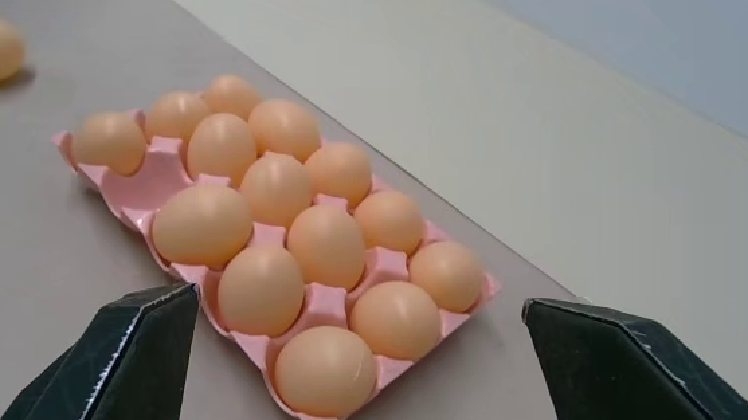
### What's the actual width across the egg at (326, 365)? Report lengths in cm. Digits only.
4.1

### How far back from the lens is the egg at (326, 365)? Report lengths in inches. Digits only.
8.2

